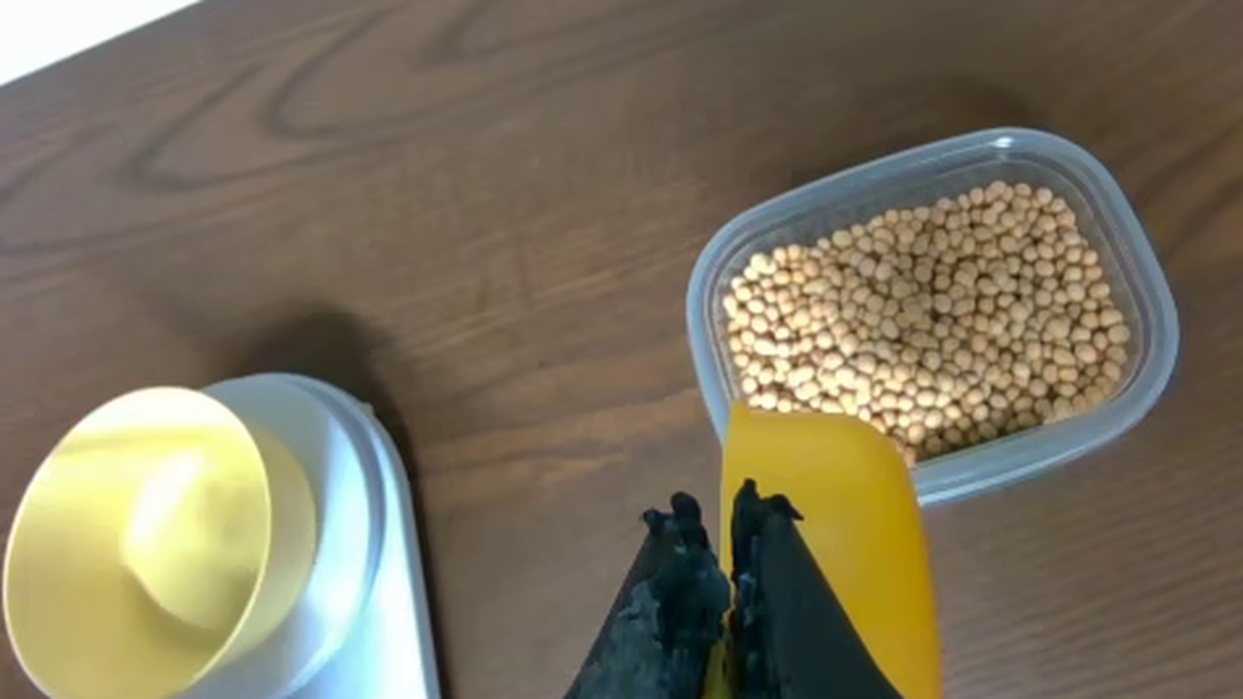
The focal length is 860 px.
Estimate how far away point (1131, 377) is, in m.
0.282
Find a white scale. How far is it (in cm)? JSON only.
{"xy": [329, 692], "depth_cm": 35.1}
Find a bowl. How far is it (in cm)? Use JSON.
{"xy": [161, 542], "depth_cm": 36.8}
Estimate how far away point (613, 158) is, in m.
0.425
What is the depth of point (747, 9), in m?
0.436
